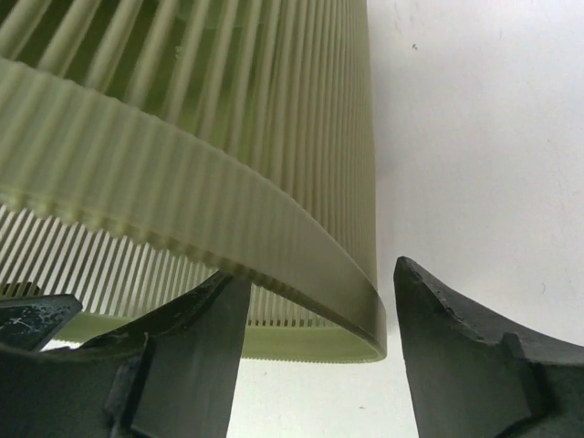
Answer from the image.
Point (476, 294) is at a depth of 0.227 m.
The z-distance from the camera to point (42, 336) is 0.228 m.
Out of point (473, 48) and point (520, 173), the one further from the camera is point (473, 48).
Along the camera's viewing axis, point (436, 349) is 0.093 m out.
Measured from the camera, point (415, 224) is 0.255 m away.
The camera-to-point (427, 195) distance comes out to 0.258 m.
